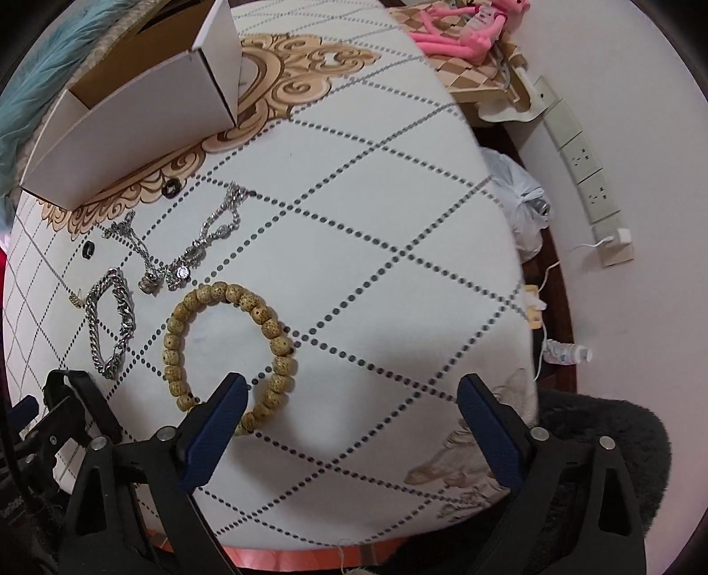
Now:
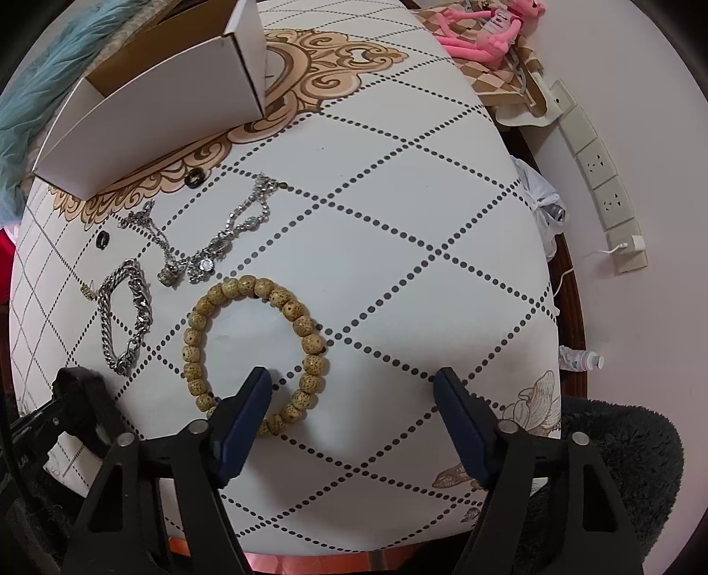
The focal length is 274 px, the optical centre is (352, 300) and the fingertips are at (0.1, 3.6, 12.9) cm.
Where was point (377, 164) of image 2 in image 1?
[343, 168]
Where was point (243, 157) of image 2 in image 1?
[216, 167]
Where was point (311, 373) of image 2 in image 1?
[279, 373]
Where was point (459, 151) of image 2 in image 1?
[427, 151]
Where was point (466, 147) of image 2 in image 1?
[434, 147]
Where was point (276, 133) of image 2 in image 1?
[247, 142]
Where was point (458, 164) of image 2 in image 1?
[425, 164]
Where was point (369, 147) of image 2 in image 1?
[336, 151]
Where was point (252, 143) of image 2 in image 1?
[225, 152]
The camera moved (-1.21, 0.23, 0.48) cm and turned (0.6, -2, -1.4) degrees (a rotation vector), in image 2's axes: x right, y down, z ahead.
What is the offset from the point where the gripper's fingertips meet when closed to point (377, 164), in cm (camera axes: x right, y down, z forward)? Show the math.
In image 1: (343, 168)
Lens distortion: too large to triangulate
Estimated depth ≈ 13.5 cm
Right of the camera ≈ 1.4 cm
Down from the camera ≈ -7.4 cm
Offset = (right, down, depth) - fingertips = (1.4, -7.4, 13.5) - (0.1, 3.6, 12.9) = (1.3, -11.0, 0.6) cm
Between the fingers? no
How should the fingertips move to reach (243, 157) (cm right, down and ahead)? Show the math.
In image 1: (216, 167)
Lens distortion: too large to triangulate
Estimated depth ≈ 13.7 cm
Right of the camera ≈ -6.5 cm
Down from the camera ≈ -8.5 cm
Offset = (right, down, depth) - fingertips = (-6.5, -8.5, 13.7) - (0.1, 3.6, 12.9) = (-6.6, -12.1, 0.8) cm
Between the fingers? no
